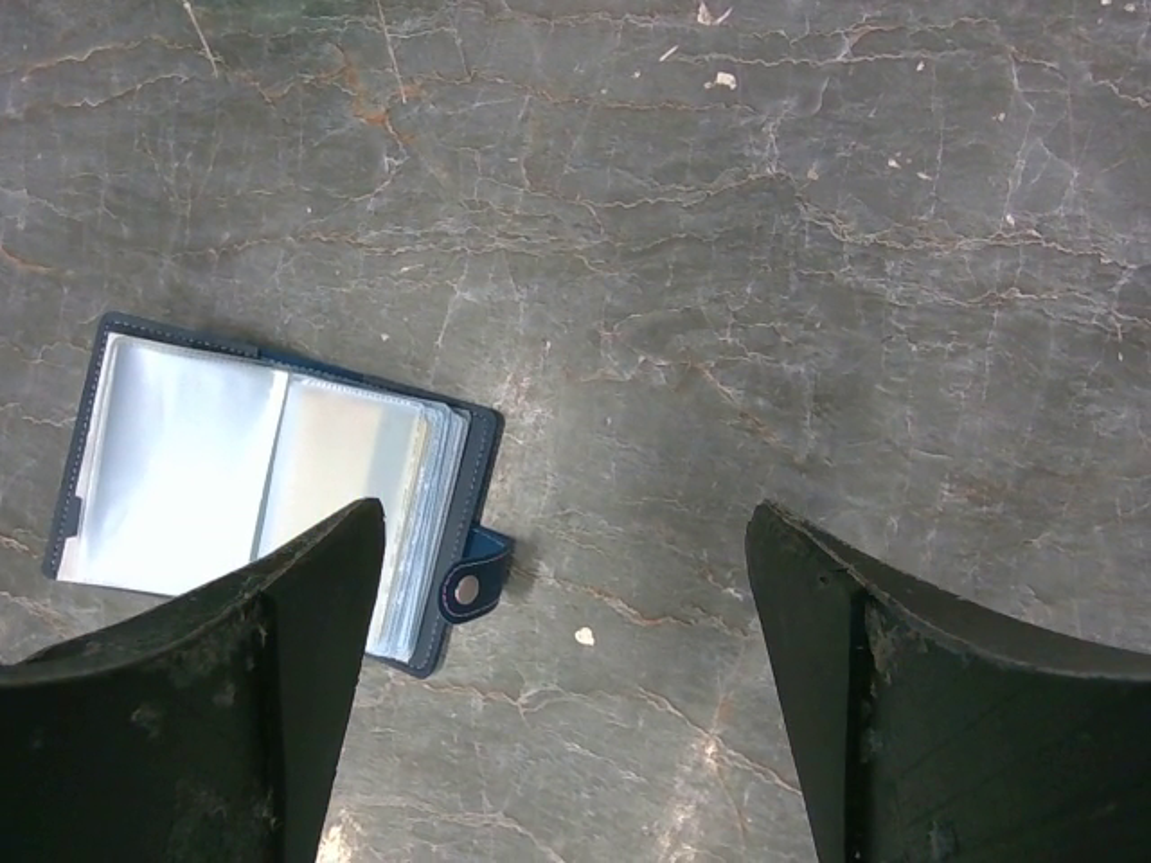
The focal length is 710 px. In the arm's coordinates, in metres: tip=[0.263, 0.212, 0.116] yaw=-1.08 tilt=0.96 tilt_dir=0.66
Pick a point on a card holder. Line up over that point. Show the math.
Card holder: at (473, 556)
Going straight down, the gripper lands at: (631, 500)
Error right in the image ≈ -0.059 m
Error up in the image ≈ -0.021 m
Image right, in the arm's axes = (cos(yaw), sin(yaw)) = (cos(-1.08), sin(-1.08)) = (0.471, -0.882)
Image up, in the arm's axes = (-sin(yaw), cos(yaw)) = (0.882, 0.471)
Move = error right · image right + error up · image up = -0.059 · (0.471, -0.882) + (-0.021) · (0.882, 0.471) = (-0.046, 0.042) m
Target = tip + move = (0.263, 0.212) + (-0.046, 0.042) = (0.217, 0.254) m
Length of the move = √((-0.046)² + 0.042²) = 0.062 m
Lined up before the move (within 0.02 m)? 0.062 ≥ 0.02, so no
